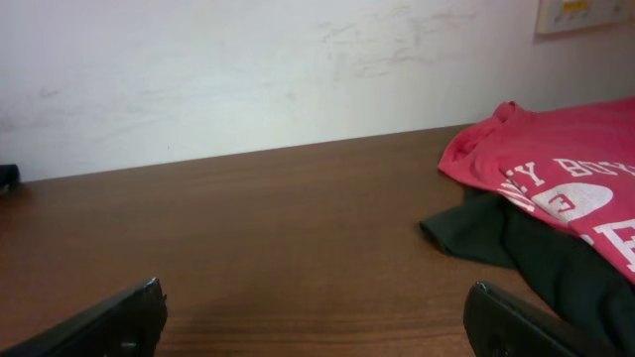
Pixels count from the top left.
Gripper needs to go left or right to reach the dark garment at (483, 232)?
Right.

How deep is the dark garment at (483, 232) relative to the fingertips, in the gripper's pointing direction (cm)?
About 21.1 cm.

